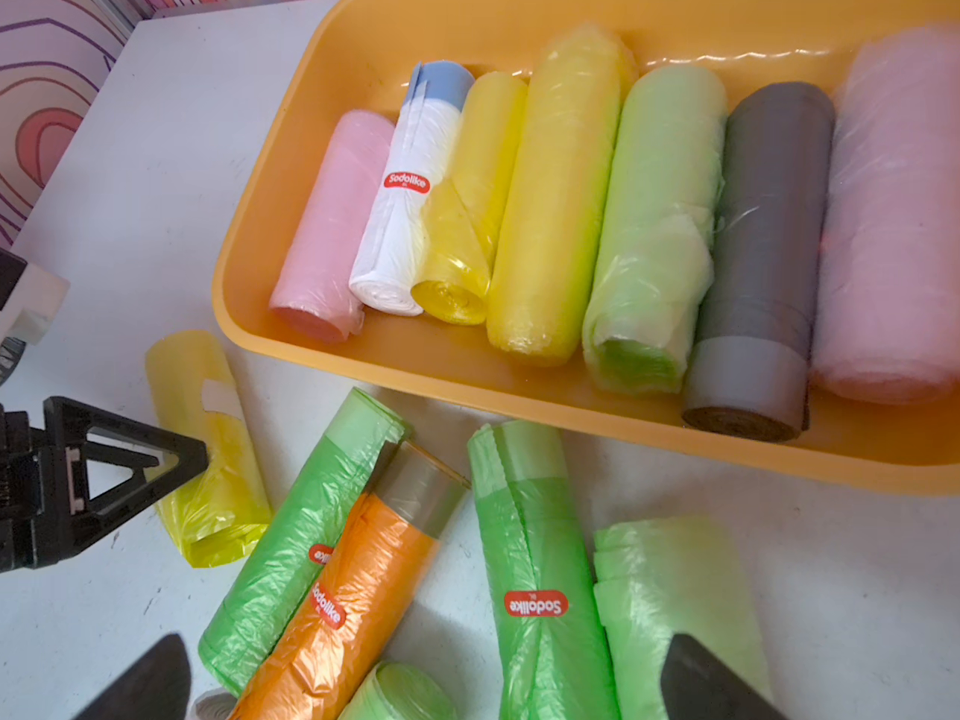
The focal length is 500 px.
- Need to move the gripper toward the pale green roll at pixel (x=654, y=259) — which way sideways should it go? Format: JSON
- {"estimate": "right"}
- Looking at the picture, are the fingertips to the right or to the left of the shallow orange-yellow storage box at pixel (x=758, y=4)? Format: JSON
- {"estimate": "left"}
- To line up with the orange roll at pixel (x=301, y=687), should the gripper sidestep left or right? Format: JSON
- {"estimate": "left"}
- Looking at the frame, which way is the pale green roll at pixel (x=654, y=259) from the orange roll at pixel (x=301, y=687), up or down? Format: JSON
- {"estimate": "up"}
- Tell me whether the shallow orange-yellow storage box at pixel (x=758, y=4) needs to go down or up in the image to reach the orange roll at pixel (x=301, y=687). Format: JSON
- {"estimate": "down"}
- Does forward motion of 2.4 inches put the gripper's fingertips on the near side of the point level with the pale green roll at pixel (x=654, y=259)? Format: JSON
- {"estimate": true}
